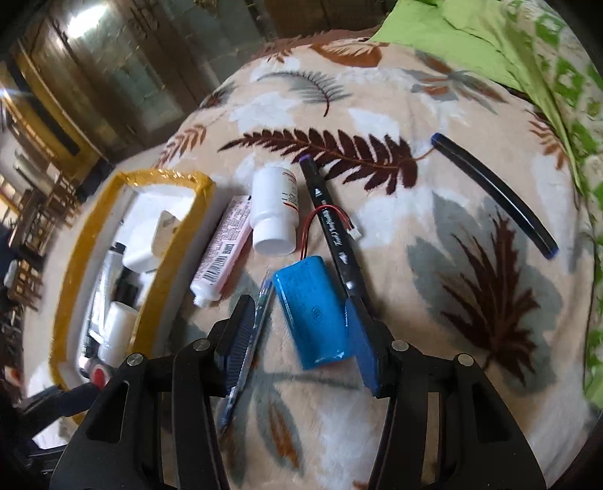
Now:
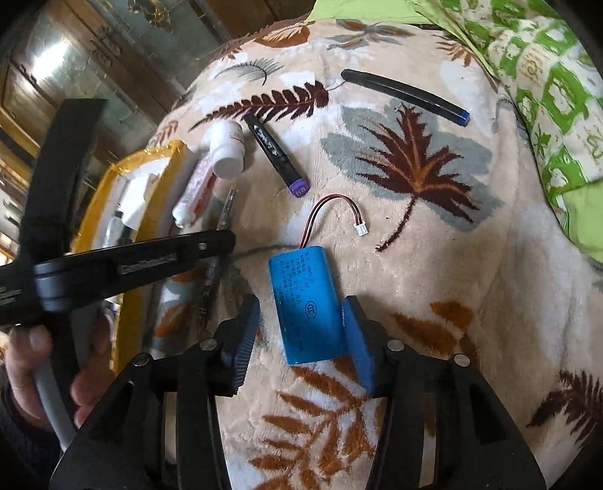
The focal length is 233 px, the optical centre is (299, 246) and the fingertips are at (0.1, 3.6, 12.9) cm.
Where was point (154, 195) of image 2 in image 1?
[169, 255]
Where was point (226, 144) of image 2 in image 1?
[277, 215]
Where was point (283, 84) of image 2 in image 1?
[354, 125]
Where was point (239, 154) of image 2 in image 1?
[292, 230]
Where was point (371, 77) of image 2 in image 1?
[467, 156]
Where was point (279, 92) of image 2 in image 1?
[348, 138]
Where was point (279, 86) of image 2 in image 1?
[349, 127]
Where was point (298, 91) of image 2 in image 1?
[376, 145]
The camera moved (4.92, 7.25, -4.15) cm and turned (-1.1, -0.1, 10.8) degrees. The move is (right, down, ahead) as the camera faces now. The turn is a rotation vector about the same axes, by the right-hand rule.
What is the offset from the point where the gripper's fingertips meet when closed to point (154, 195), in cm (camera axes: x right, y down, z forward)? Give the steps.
Same point in image 1: (169, 255)
Lens distortion: too large to triangulate
Depth by eye ≈ 19.2 cm
Right of the camera ≈ -14.1 cm
Down from the camera ≈ -5.0 cm
Offset = (right, down, depth) − fingertips = (-14.1, -5.0, 19.2) − (0.1, 3.6, 12.9) = (-14.2, -8.6, 6.3) cm
Would closing now pinch that exact spot? no
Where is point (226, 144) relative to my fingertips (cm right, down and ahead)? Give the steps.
Same point in image 1: (277, 215)
Lens distortion: too large to triangulate
Depth by eye ≈ 19.3 cm
Right of the camera ≈ -6.7 cm
Down from the camera ≈ -9.4 cm
Offset = (right, down, depth) − fingertips = (-6.7, -9.4, 19.3) − (0.1, 3.6, 12.9) = (-6.8, -13.0, 6.4) cm
Would closing now pinch that exact spot? no
